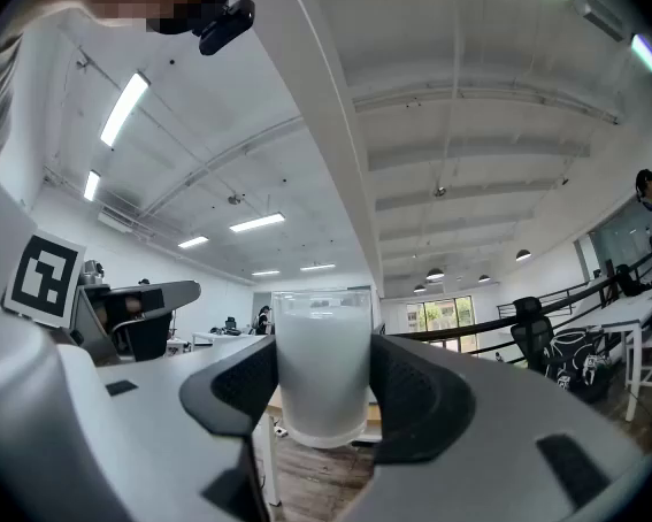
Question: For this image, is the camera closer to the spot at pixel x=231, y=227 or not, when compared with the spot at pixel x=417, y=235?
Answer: Yes.

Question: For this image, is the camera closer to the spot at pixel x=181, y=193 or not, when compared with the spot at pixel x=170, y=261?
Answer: Yes.

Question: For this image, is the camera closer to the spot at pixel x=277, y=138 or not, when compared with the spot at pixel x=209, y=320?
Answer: Yes.

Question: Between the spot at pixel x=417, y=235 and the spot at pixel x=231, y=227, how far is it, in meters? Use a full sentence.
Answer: A straight line from the spot at pixel x=231, y=227 to the spot at pixel x=417, y=235 would be 5.20 m long.

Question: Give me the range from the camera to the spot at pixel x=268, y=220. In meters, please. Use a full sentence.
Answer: From the viewpoint of this photo, the spot at pixel x=268, y=220 is 2.95 m away.

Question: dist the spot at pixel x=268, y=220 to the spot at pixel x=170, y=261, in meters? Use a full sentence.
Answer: Measured in 3D, the distance from the spot at pixel x=268, y=220 to the spot at pixel x=170, y=261 is 4.64 m.

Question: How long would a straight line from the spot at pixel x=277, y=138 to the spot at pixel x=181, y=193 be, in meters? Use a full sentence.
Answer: Measured in 3D, the distance from the spot at pixel x=277, y=138 to the spot at pixel x=181, y=193 is 2.49 m.

